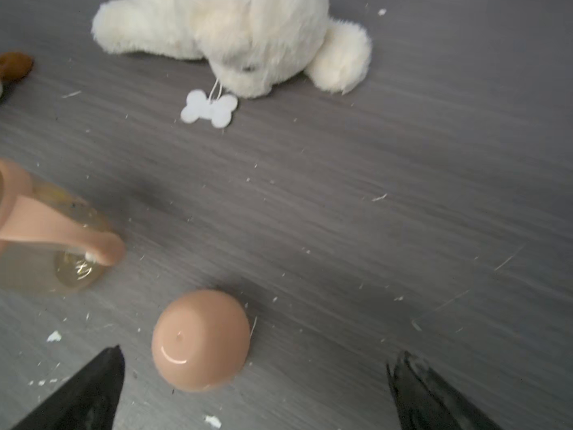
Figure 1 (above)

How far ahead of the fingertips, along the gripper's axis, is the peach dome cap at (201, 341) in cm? Roughly 4.1 centimetres
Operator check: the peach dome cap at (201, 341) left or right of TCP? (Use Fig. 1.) Left
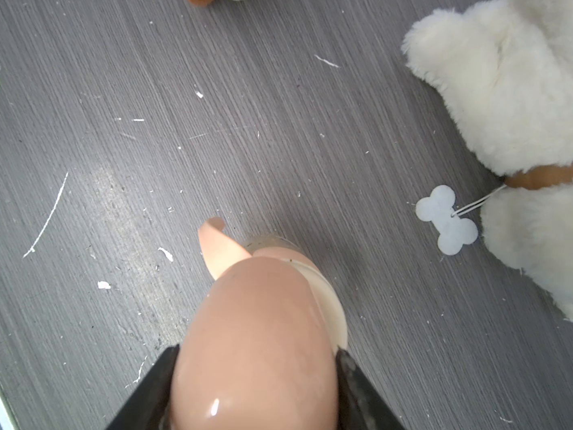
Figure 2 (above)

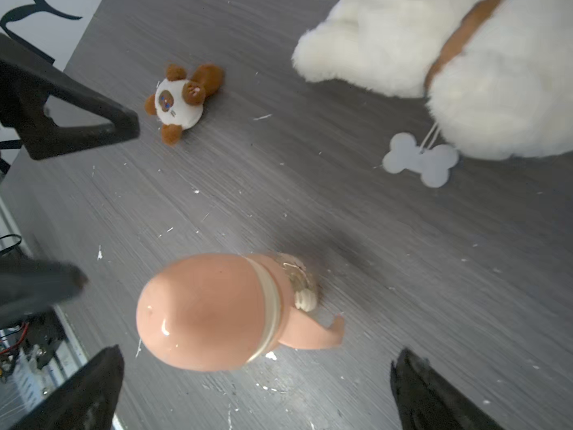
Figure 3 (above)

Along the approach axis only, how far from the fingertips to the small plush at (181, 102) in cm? Roughly 28.5 centimetres
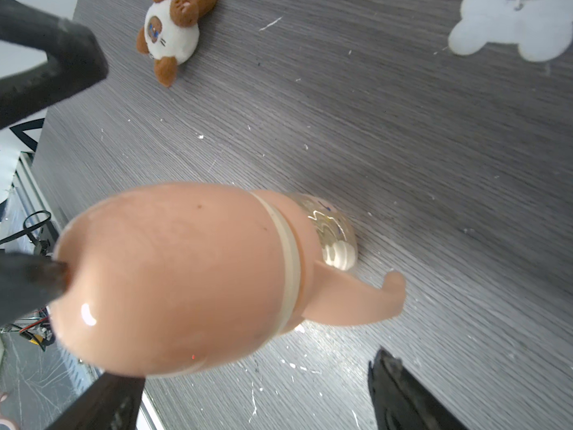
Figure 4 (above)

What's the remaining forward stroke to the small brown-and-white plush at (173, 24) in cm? Roughly 24.8 centimetres
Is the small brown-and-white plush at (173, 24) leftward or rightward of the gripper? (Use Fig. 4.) Left
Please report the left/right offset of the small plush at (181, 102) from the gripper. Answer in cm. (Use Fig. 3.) Left 10.5 centimetres
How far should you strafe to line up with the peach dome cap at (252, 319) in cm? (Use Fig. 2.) Left 0.4 centimetres
